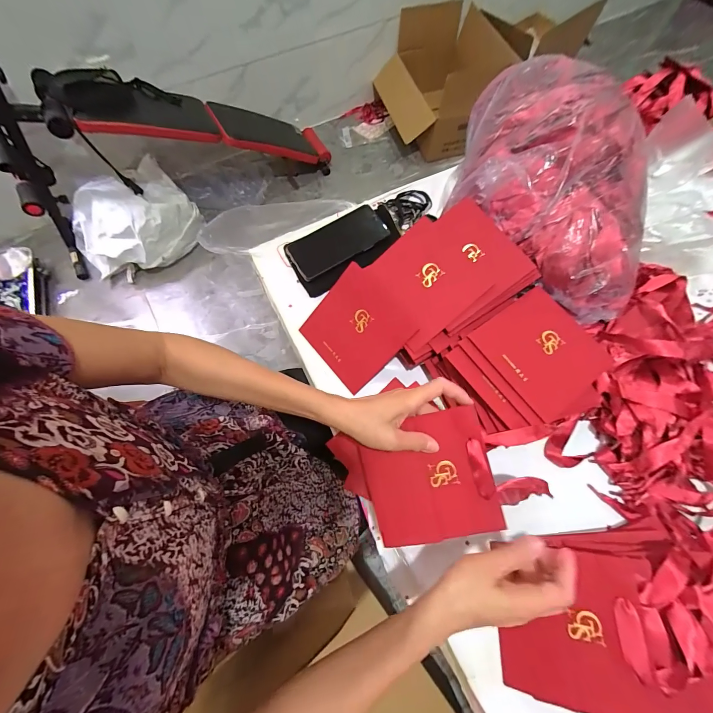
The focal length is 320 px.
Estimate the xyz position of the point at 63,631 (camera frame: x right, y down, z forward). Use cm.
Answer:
(-15.3, 14.3, 16.8)

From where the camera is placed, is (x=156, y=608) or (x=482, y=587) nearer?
(x=156, y=608)

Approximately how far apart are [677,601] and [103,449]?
54.3 centimetres

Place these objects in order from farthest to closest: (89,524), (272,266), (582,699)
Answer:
(272,266) → (582,699) → (89,524)

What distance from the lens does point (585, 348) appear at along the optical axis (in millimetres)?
424

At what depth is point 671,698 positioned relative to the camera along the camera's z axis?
30.5 cm

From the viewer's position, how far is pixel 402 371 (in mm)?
495

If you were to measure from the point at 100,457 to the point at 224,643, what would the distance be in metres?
0.328

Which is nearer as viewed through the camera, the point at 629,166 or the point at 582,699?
the point at 582,699

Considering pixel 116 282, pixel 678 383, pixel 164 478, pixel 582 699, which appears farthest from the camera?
pixel 116 282

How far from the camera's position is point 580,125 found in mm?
403

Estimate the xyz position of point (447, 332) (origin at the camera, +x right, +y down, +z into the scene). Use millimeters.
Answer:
(124, -33, 439)

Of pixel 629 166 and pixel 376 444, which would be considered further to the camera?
pixel 629 166

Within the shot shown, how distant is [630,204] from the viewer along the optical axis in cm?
44.3

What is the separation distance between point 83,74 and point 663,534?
2151 mm

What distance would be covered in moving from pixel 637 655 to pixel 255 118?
205.7 cm

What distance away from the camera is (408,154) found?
1768mm

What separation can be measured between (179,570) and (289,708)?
18.7 centimetres

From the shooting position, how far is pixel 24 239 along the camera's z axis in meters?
1.537

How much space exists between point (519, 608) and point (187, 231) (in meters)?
1.686

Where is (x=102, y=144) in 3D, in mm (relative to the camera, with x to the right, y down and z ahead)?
(-1195, -996, 1515)

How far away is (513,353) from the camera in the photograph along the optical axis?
1.364 feet

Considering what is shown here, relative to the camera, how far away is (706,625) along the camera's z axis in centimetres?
31.6
